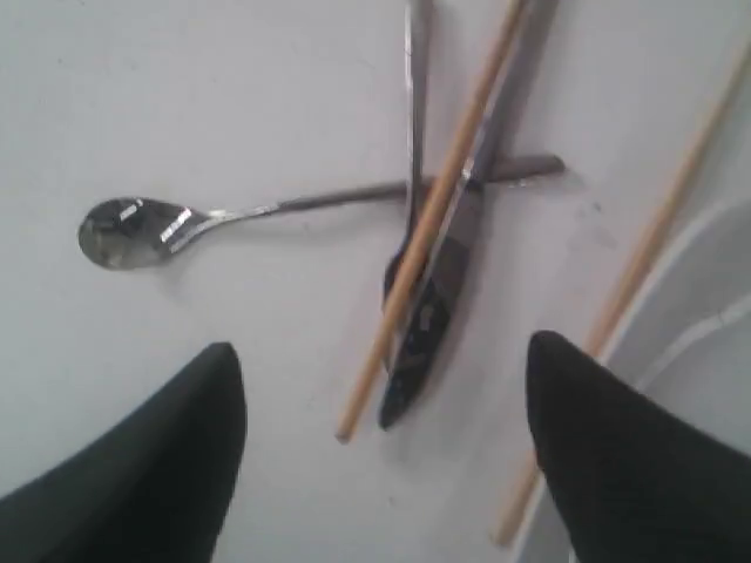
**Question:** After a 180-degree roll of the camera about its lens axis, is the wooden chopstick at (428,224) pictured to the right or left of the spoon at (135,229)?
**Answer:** Left

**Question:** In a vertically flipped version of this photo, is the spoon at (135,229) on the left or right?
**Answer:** Left

